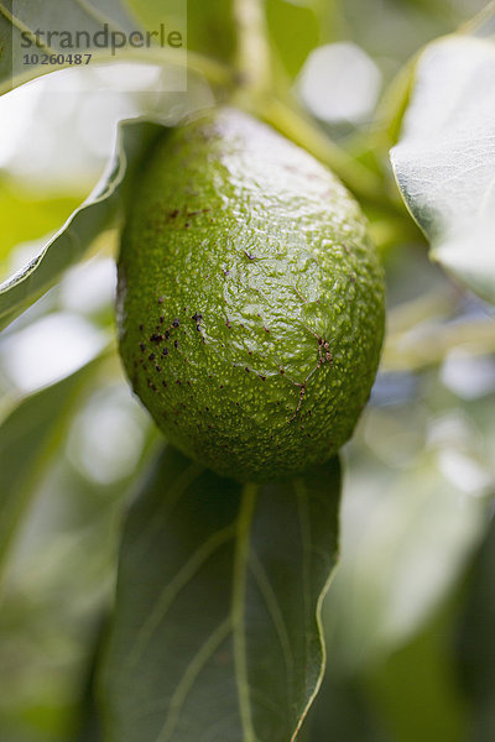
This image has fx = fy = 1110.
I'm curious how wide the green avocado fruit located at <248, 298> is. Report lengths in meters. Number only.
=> 0.067
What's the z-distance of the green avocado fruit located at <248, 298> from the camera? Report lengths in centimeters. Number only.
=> 27.3
